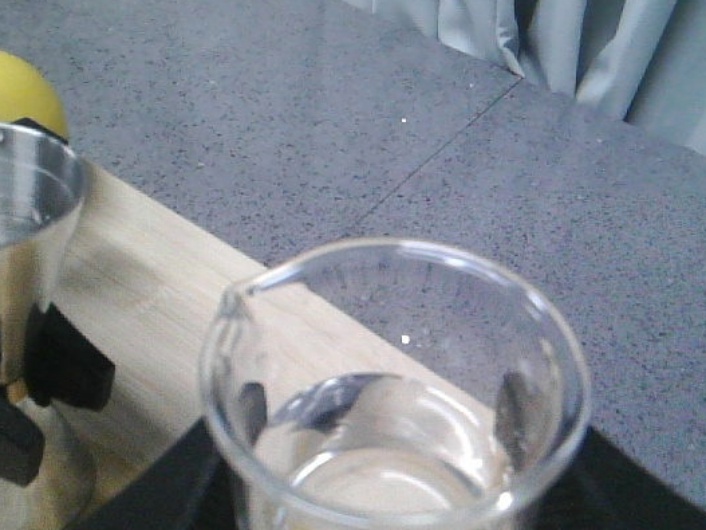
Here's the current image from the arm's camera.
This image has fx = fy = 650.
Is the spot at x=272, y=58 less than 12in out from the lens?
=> No
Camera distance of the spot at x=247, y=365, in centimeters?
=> 10.3
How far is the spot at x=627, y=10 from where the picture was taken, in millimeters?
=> 449
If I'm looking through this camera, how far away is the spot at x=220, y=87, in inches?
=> 17.3
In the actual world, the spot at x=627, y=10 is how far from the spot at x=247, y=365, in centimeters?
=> 44.8
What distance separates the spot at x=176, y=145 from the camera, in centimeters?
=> 38.4
